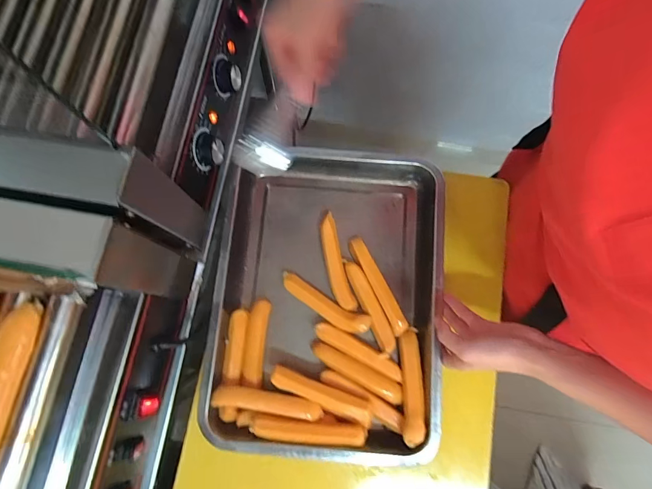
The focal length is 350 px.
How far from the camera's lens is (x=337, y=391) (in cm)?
46.4

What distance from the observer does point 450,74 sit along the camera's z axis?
3.336 feet

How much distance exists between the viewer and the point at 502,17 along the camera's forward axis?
812mm

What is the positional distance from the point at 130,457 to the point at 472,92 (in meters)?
1.16

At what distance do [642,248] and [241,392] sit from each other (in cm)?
43.2

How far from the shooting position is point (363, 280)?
0.51 m

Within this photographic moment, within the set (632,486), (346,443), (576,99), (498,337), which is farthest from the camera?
(632,486)

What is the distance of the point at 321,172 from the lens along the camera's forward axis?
20.74 inches

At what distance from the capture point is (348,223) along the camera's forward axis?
54.7cm

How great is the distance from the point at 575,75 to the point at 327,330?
1.246 feet

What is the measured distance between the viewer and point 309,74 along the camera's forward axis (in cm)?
34.9

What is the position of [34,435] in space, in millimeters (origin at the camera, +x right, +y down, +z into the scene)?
(-231, 151, 281)

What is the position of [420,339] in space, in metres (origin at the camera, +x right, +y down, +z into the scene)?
(0.132, 0.132, 0.495)

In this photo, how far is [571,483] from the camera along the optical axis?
1202 mm

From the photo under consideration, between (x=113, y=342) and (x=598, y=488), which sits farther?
(x=598, y=488)

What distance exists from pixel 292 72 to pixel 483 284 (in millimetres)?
387

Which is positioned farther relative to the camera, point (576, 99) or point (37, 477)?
point (37, 477)

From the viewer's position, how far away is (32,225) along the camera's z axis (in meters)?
0.27

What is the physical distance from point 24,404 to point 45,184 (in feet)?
0.58

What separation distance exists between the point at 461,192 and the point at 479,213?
40 millimetres

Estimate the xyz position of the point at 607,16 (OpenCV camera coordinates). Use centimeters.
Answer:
(17.3, -14.0, 21.7)

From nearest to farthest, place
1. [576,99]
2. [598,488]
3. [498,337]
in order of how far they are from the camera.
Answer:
[576,99]
[498,337]
[598,488]
